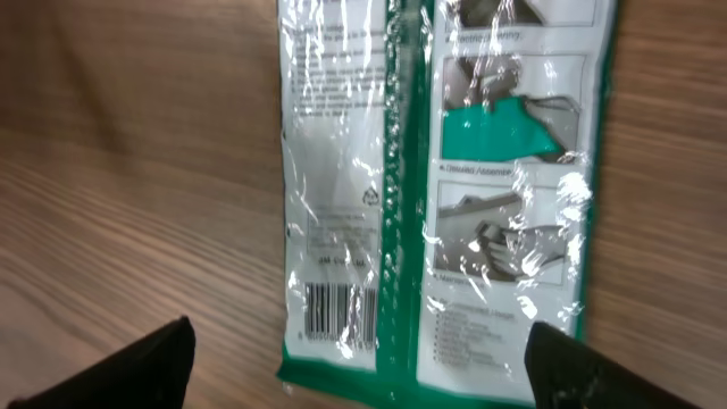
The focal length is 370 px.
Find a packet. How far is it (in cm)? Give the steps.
Location: (445, 91)
Opposite edges: (285, 203), (591, 203)
Apparent size = 591 - 285 = 306 px
Actual size ≈ 13.9 cm
Distance = focal length * actual size / apparent size = 370 * 13.9 / 306 = 16.8 cm
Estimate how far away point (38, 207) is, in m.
0.27
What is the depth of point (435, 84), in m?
0.15
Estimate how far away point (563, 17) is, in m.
0.13
